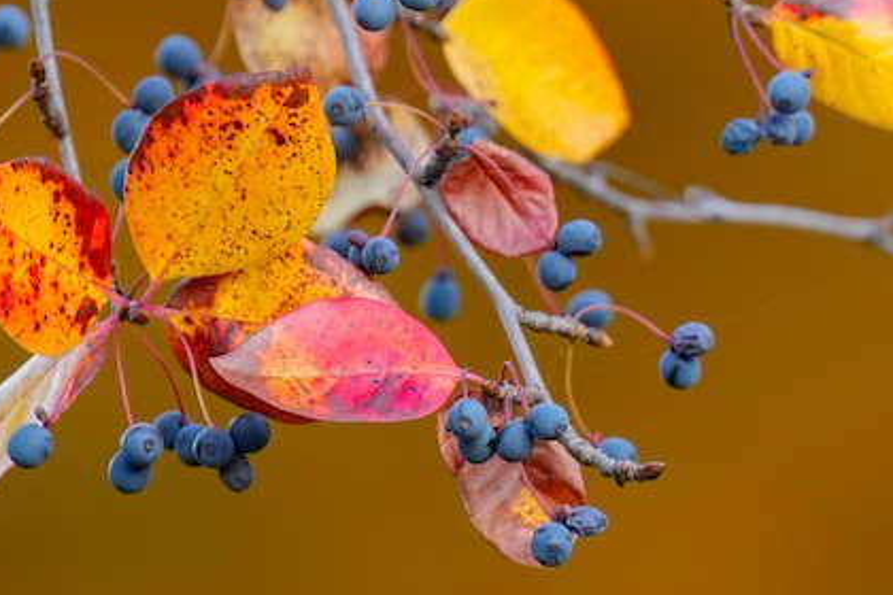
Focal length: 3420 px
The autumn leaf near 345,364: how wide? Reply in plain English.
Around 0.029 meters, I'd say.

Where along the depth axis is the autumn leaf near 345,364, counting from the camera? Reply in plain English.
0.816 meters, roughly.

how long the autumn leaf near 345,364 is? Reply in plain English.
Looks like 0.060 meters.

